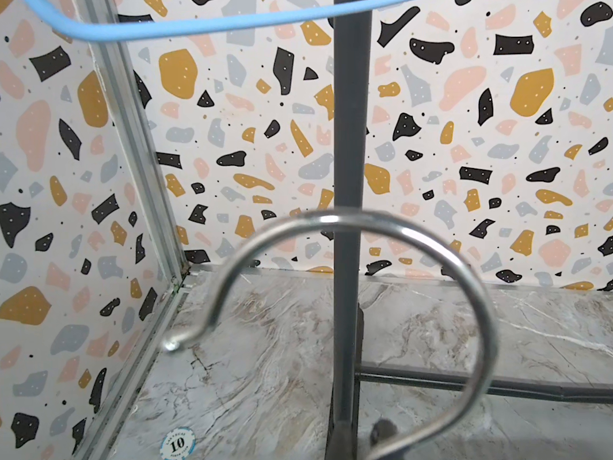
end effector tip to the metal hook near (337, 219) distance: 63 millimeters
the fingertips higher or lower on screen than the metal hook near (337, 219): lower
